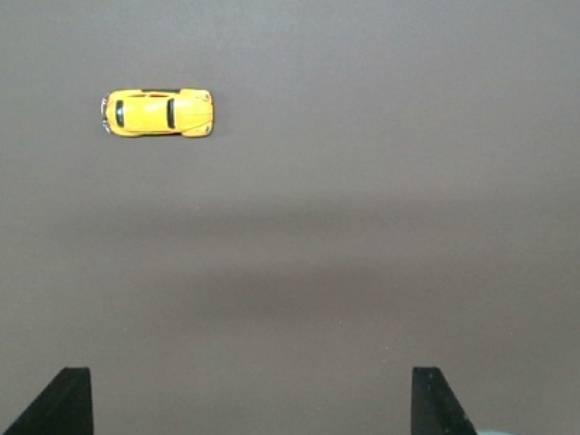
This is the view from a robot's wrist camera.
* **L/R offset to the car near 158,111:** left: 11.6 centimeters
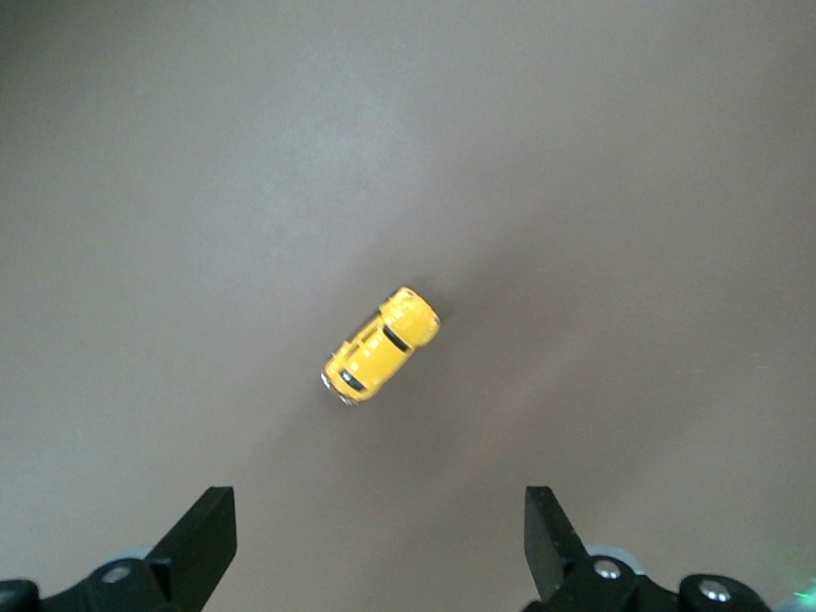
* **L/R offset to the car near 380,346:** left: 1.5 centimeters
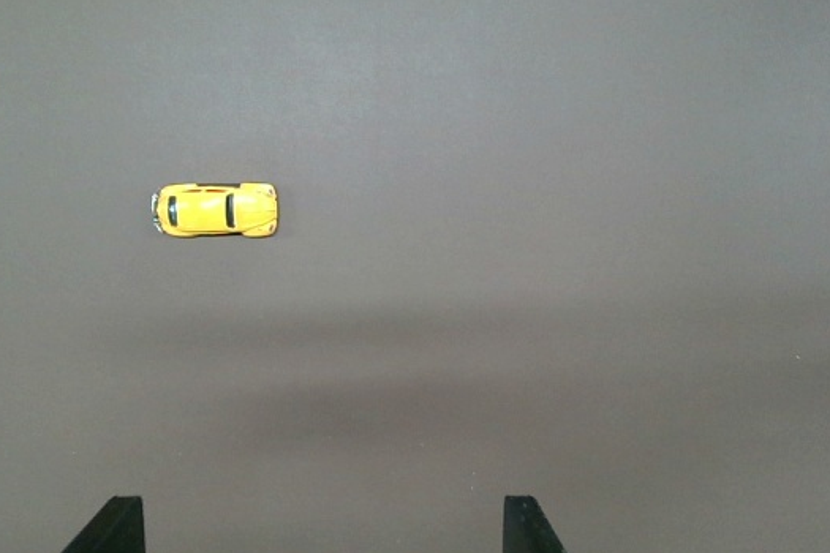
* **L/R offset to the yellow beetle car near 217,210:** left: 11.7 centimeters
